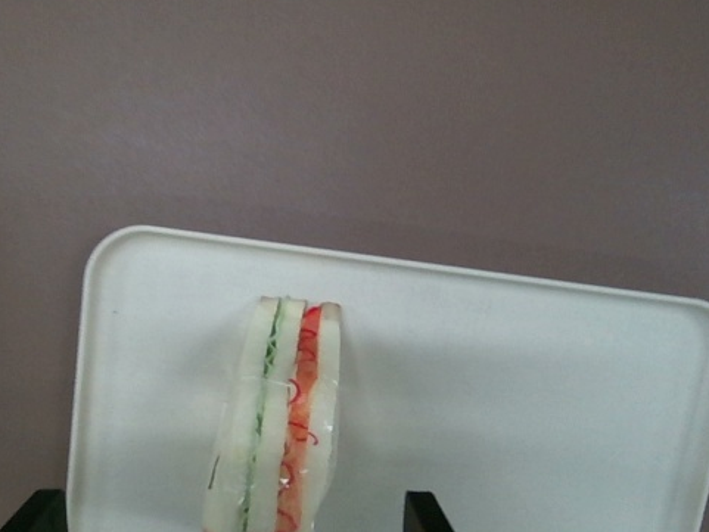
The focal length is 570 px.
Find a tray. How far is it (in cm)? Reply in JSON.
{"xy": [559, 410], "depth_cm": 34.0}
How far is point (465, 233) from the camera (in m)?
0.328
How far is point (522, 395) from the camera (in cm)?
33.9
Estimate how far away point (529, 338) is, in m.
0.334
